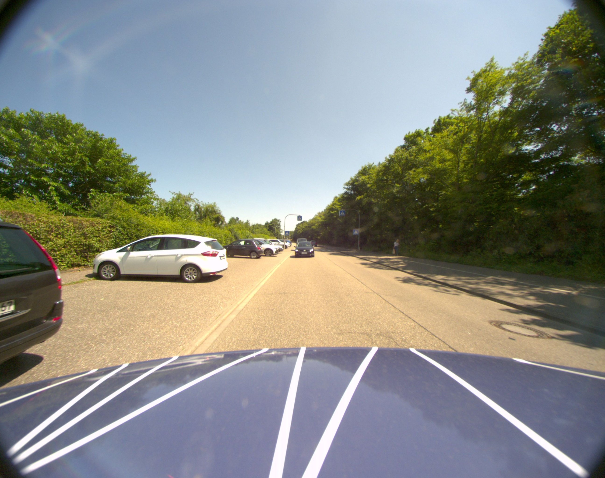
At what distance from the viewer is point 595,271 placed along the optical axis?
8122 millimetres

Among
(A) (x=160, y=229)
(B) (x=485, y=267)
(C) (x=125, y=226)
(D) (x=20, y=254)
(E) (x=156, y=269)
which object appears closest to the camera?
(D) (x=20, y=254)

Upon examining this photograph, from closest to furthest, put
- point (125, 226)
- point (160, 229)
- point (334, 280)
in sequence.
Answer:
point (334, 280) < point (125, 226) < point (160, 229)

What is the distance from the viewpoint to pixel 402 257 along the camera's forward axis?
1943 centimetres

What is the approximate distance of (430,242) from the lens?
59.5ft

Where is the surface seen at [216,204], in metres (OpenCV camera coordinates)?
(-11.29, -4.82, 27.69)

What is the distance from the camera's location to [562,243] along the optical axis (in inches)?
387

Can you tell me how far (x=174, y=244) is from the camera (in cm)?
723

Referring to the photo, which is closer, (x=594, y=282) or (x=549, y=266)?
(x=594, y=282)

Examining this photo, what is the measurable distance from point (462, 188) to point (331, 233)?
49.4 metres

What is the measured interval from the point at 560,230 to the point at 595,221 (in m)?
1.01

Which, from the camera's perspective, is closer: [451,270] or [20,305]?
[20,305]

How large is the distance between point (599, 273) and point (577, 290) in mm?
2622

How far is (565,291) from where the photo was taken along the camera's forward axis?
669 centimetres

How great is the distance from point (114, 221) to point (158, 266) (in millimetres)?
5290

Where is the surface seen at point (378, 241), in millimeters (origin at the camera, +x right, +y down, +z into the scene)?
(10388, 61, 29516)

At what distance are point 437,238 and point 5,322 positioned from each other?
21.6 meters

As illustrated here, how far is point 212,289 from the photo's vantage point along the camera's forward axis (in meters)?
6.95

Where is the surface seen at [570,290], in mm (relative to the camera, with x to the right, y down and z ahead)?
(8598, 1568, 6838)

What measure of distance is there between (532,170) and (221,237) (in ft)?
80.1

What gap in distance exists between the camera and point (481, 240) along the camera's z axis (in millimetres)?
13651

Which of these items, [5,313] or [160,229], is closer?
[5,313]

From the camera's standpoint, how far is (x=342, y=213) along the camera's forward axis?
3115 centimetres
